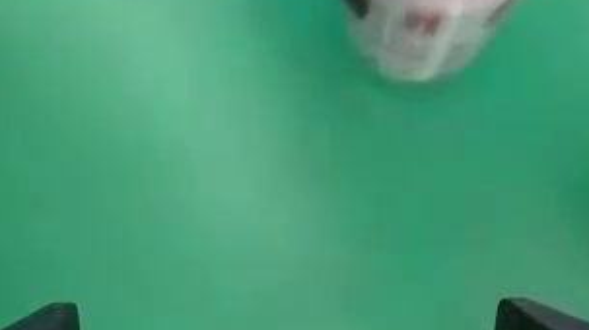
- Give the depth of the spot at (280, 152) relative to the camera. Give it in centimetres. A rough figure will do. Answer in a sentence.
- The depth is 32 cm.
- Quick check: how far is the spot at (280, 152) from the spot at (255, 109), in centimetres? A rough figure will do. Tell me briefly.
- approx 3 cm
- In the actual world, the spot at (424, 98) is how far from the spot at (504, 33), in centimetres? A rough figure will do. Answer in a sentence.
- That's roughly 5 cm.
